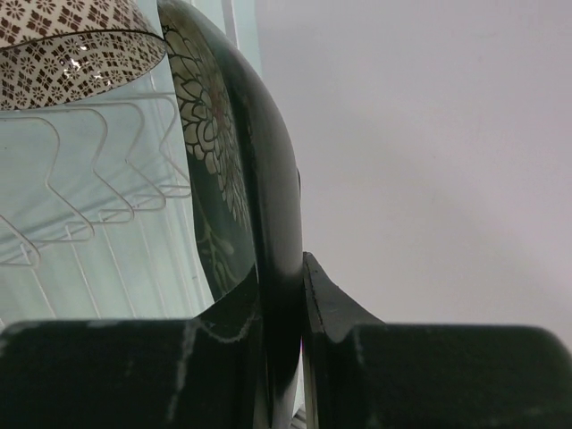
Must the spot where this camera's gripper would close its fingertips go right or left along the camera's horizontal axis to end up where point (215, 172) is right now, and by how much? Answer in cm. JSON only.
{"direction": "left", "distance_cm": 3.4}

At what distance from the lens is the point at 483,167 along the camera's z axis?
31.0cm

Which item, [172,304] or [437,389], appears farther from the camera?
[172,304]

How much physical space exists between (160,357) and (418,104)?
13.37 inches

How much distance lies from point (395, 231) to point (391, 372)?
37.2 cm

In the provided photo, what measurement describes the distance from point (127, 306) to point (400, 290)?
301mm

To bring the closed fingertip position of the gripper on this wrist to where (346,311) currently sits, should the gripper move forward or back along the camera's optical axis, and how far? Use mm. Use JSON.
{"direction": "back", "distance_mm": 66}

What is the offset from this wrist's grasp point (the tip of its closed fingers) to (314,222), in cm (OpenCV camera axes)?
(3.6, -0.1, 30.3)

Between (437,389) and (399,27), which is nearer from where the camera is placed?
(437,389)

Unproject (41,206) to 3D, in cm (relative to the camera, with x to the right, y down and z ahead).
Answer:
(-19.7, -0.3, 28.0)

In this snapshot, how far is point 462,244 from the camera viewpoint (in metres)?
0.347

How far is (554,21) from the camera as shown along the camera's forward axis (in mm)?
250

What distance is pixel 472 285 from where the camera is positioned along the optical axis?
1.165 ft

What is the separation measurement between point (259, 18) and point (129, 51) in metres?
0.208

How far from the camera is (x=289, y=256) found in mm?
109

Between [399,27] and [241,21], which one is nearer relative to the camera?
[399,27]

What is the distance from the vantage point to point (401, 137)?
34.5 centimetres

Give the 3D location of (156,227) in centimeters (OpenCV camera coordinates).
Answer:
(-13.8, 1.8, 37.3)

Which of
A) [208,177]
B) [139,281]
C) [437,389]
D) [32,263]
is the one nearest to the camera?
[437,389]

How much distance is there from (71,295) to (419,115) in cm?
35.6

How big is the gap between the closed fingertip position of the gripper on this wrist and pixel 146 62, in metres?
0.171

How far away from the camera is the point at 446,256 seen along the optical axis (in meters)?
0.361

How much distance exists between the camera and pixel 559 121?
0.267 meters

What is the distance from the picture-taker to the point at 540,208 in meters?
0.295

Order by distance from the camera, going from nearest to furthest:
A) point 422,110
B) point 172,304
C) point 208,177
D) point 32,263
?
point 208,177
point 32,263
point 422,110
point 172,304

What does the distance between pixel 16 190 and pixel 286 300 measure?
262mm

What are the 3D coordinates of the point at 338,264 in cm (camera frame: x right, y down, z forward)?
(6.6, 6.8, 45.3)
